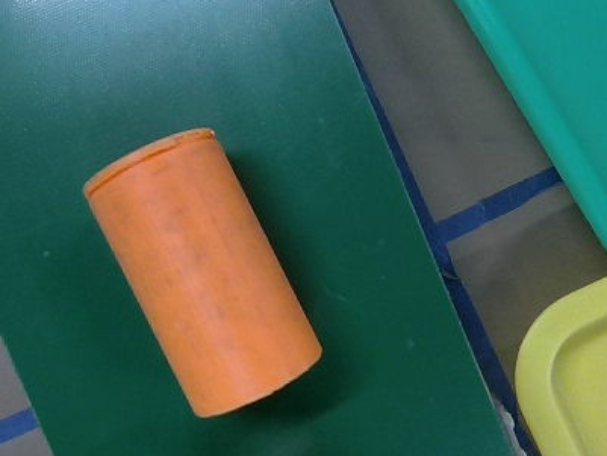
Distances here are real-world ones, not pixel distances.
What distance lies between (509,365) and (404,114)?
11.9cm

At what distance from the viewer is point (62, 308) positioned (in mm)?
238

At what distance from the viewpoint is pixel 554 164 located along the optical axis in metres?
0.279

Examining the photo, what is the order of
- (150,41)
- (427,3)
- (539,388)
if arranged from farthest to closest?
(427,3) → (539,388) → (150,41)

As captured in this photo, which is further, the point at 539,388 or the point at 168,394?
the point at 539,388

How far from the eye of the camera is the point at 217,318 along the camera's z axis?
0.209 meters

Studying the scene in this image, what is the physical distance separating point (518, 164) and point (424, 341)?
4.31 inches

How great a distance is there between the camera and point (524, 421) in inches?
12.02

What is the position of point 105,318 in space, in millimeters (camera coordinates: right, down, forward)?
(-68, 31, 239)

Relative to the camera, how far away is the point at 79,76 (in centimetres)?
23.7

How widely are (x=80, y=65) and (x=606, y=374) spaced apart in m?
0.249

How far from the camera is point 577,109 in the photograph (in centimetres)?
30.4

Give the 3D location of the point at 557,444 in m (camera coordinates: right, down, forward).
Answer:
(0.101, 0.086, 0.282)

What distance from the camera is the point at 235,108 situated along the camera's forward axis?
239mm

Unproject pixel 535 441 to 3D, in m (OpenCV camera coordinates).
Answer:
(0.093, 0.086, 0.284)

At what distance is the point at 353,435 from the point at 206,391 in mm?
59

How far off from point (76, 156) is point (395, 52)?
0.146 metres

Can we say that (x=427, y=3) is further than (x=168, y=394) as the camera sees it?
Yes

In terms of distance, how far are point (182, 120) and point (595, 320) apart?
17.7 centimetres

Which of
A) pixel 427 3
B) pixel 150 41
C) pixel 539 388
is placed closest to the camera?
pixel 150 41

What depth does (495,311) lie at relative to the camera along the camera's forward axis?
0.310 m

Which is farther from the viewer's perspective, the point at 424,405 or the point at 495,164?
the point at 495,164

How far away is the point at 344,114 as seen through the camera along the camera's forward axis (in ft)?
0.781
